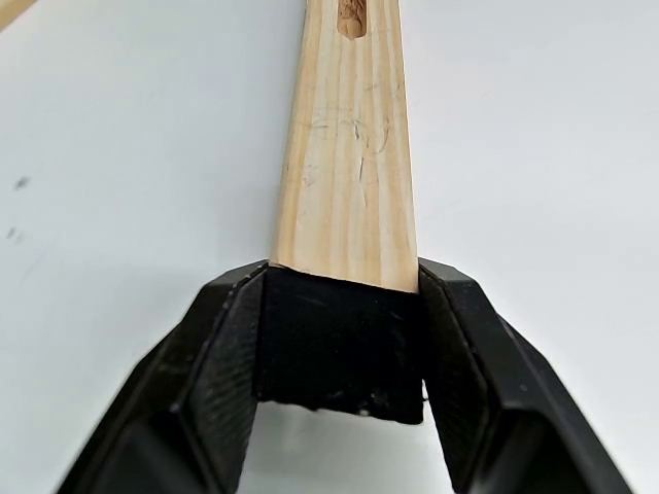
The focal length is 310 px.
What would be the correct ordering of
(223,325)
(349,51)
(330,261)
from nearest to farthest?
(223,325)
(330,261)
(349,51)

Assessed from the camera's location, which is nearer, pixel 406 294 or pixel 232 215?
pixel 406 294

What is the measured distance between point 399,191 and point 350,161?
0.061ft

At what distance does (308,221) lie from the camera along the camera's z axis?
92mm

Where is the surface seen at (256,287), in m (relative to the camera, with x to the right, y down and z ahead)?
(-0.021, 0.008, 0.082)

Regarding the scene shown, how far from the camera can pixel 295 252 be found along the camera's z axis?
0.088 m

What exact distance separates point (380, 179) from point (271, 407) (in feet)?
0.246

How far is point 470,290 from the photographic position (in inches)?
2.77

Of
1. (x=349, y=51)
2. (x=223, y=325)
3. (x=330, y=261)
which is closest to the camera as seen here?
(x=223, y=325)

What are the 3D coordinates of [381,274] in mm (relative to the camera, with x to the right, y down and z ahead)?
(12, 5, 86)

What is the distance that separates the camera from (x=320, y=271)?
0.283ft

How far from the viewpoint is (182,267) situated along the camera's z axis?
10.6 centimetres

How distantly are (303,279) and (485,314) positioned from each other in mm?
45

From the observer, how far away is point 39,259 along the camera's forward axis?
10.8cm

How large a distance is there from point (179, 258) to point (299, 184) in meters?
0.049

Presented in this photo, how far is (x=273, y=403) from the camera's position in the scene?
91 mm

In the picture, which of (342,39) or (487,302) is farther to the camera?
(342,39)

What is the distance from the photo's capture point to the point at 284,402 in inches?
3.04

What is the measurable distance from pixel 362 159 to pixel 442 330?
6.0 centimetres

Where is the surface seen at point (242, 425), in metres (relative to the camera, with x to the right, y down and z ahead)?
(-0.021, 0.038, 0.071)

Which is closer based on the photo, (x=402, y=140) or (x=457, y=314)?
(x=457, y=314)

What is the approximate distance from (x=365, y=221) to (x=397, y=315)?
0.029 meters

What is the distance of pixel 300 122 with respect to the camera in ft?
0.351
